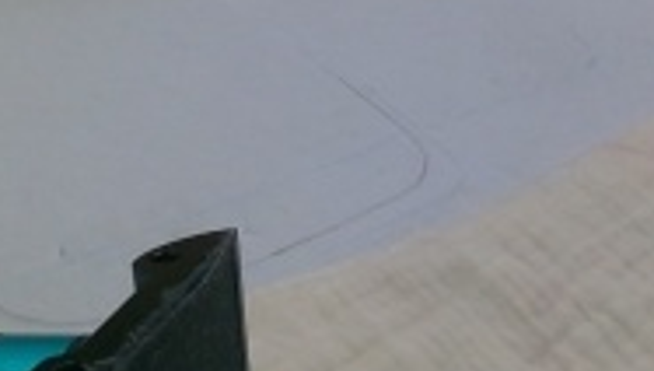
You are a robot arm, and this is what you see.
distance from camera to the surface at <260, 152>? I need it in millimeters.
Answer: About 254 millimeters.
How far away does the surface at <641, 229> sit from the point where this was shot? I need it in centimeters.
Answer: About 24.3 centimeters.
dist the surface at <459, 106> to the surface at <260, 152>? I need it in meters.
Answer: About 0.084 meters.
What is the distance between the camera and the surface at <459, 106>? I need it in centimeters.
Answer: About 29.2 centimeters.
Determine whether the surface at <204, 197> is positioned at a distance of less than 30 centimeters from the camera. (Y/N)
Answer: Y.
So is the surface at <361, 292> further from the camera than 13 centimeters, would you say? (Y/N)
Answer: Y.
